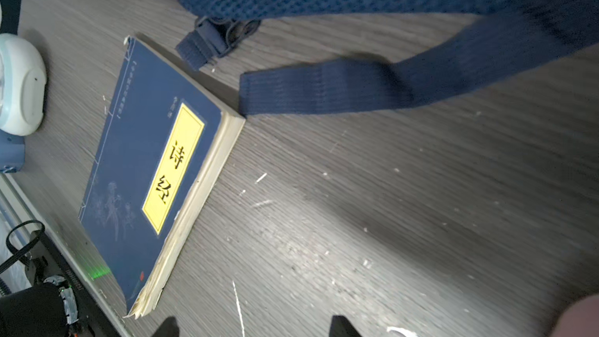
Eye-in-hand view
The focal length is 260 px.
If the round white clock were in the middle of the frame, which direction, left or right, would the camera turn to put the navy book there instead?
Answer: right
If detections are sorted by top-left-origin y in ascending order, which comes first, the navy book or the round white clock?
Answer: the round white clock
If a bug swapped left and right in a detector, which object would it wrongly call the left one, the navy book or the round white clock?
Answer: the navy book
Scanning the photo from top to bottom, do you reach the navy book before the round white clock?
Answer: no
